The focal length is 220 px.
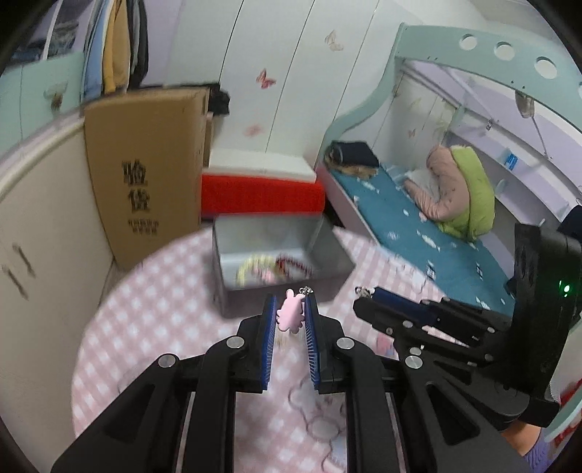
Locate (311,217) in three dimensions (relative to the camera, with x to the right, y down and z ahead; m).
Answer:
(0.025, -0.035, 0.290)

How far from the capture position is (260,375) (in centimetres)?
6.7

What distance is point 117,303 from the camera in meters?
0.19

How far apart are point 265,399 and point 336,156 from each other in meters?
1.39

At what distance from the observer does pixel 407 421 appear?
4.8cm

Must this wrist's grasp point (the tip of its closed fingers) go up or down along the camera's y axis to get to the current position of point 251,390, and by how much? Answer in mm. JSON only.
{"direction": "down", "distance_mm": 17}

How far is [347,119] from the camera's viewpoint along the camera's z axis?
136.6 cm

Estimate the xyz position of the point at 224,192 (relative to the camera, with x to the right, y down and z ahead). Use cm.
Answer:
(-37.5, -28.6, 119.2)

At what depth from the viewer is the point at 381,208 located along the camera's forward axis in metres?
1.17

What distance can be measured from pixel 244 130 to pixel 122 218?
0.94 m

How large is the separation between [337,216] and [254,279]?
1455 millimetres

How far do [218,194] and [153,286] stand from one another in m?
1.04

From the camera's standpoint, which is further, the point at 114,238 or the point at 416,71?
the point at 416,71

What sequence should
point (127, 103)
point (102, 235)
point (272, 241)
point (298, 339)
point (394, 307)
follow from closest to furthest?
1. point (394, 307)
2. point (298, 339)
3. point (272, 241)
4. point (127, 103)
5. point (102, 235)

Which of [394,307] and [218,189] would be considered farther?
[218,189]

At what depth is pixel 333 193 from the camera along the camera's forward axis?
53.70 inches

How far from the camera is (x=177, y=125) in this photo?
22.40 inches

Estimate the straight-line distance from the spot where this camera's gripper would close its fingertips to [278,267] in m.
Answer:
0.16

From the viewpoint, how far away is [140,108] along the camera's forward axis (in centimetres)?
48.2

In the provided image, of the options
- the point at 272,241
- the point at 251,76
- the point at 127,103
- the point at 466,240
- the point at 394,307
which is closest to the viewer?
the point at 394,307

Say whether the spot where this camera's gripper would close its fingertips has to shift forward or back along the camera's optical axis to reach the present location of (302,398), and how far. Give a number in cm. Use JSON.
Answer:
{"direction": "forward", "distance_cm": 5.2}

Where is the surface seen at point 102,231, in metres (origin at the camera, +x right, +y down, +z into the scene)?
(-0.859, -0.058, 0.746)

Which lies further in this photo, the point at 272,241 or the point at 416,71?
the point at 416,71

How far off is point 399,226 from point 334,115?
34.79 inches

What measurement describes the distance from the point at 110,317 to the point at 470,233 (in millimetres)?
1703

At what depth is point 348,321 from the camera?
264mm

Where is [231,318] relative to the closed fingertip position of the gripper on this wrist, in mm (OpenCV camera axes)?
(-65, 45, 95)
